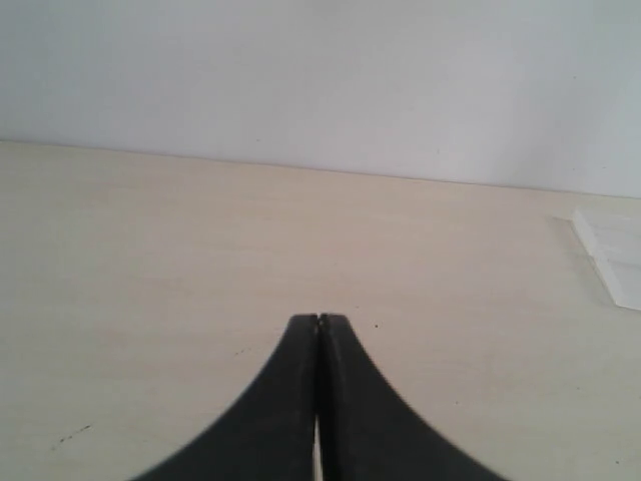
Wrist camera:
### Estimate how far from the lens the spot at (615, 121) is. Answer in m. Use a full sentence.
Looking through the camera, the spot at (615, 121) is about 0.695 meters away.

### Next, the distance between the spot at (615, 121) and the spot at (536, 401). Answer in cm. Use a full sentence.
The spot at (615, 121) and the spot at (536, 401) sit about 48.8 centimeters from each other.

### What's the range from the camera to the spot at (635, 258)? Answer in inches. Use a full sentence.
In this image, the depth of the spot at (635, 258) is roughly 23.2 inches.

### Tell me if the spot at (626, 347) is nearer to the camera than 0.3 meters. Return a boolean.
false

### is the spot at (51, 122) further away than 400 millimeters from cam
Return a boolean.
true

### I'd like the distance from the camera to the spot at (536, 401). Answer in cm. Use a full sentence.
Seen from the camera, the spot at (536, 401) lies at a depth of 37.7 centimeters.

